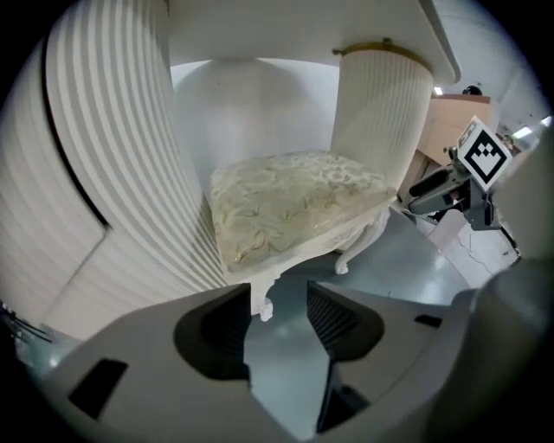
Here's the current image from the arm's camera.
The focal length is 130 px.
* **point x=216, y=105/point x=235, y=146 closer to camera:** Point x=216, y=105.
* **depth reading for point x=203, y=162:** 34.8 cm.
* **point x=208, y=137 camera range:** 31.8 cm.
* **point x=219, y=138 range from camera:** 34.9 cm.
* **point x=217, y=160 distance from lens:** 38.0 cm.
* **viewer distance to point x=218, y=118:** 31.1 cm.
